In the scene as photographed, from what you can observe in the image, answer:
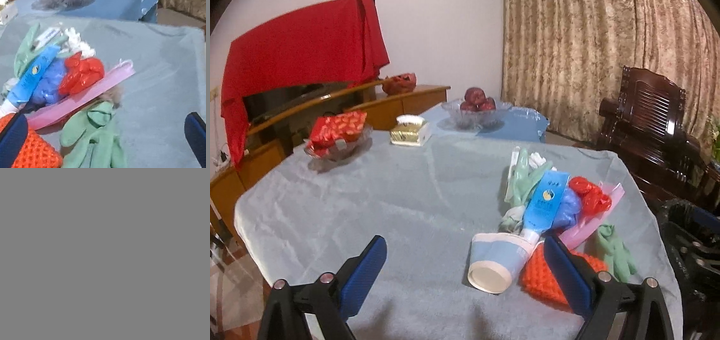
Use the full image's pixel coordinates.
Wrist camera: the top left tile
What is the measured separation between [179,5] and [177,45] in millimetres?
1978

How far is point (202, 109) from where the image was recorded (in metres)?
0.256

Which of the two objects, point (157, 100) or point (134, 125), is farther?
point (157, 100)

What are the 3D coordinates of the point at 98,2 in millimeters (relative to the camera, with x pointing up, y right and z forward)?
(319, -19, 727)

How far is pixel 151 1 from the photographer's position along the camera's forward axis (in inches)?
36.91

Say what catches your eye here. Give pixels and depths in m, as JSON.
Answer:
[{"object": "flat pink plastic strip", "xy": [87, 96], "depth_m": 0.244}, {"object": "pale green rubber glove", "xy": [96, 146], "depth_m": 0.230}, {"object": "crumpled red plastic bag", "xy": [82, 74], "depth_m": 0.254}]

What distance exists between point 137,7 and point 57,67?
706 mm

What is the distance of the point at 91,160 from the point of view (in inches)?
8.71

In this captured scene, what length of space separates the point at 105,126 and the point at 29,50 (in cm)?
18.5

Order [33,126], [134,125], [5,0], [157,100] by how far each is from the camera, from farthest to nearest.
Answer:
1. [5,0]
2. [157,100]
3. [134,125]
4. [33,126]

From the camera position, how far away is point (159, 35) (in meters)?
0.454

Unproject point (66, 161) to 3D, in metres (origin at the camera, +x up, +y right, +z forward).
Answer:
(-0.091, -0.043, 0.215)

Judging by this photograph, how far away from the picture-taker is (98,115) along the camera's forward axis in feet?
0.858

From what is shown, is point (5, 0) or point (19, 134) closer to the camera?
point (19, 134)

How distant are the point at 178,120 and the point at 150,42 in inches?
8.97

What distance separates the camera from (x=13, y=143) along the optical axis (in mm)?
96

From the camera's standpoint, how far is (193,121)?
102 millimetres

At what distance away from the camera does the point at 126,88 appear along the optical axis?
1.095 ft
